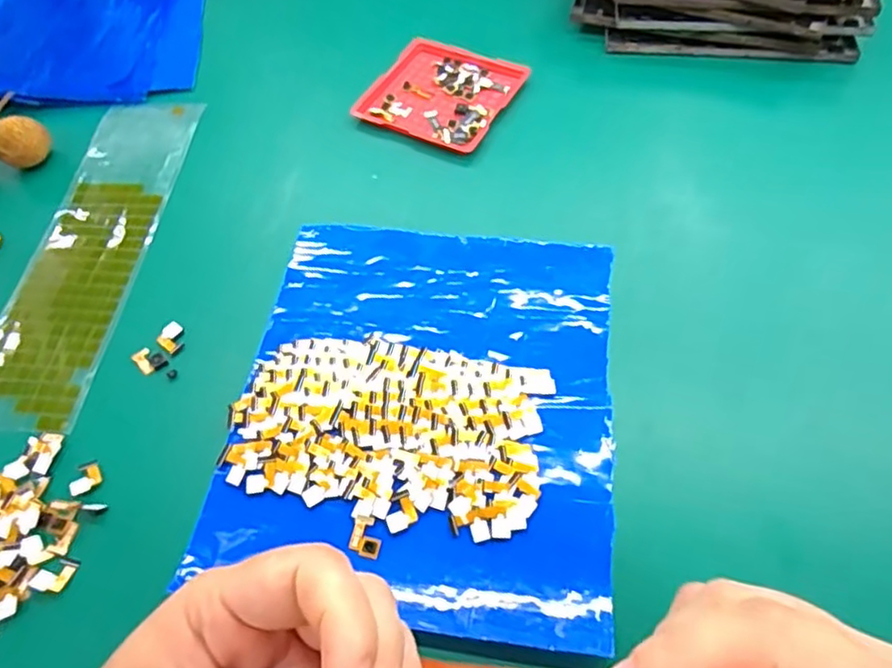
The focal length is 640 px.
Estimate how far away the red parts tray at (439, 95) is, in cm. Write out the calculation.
Edge pixels: (349, 112), (530, 71)
Real size: about 13.8 cm
Size in the image = sqrt((530 - 349)^2 + (112 - 71)^2) = 186 px
Depth = focal length * real size / size in the image = 640 * 13.8 / 186 = 47.5 cm
